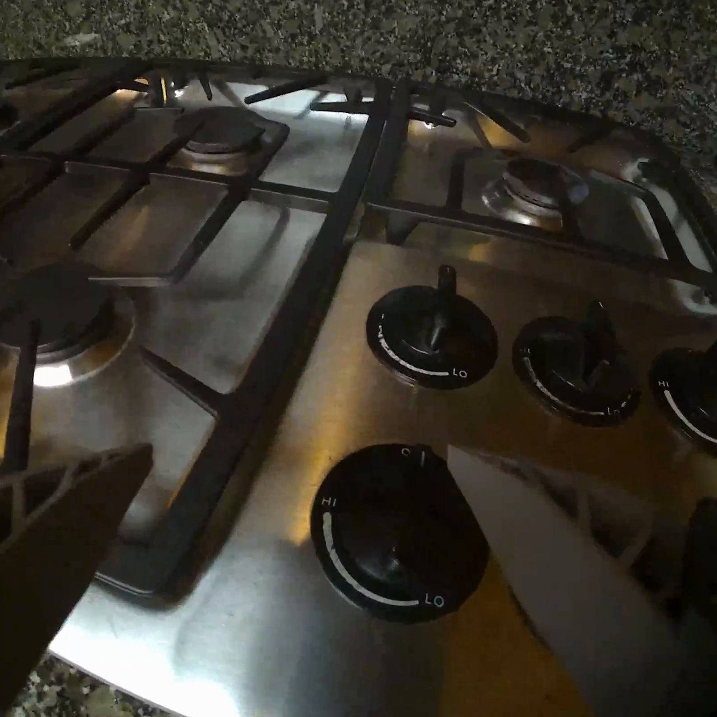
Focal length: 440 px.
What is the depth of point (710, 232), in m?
0.274
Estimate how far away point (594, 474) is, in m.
0.176
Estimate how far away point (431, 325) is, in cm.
20.4
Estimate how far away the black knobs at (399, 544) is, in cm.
16.1
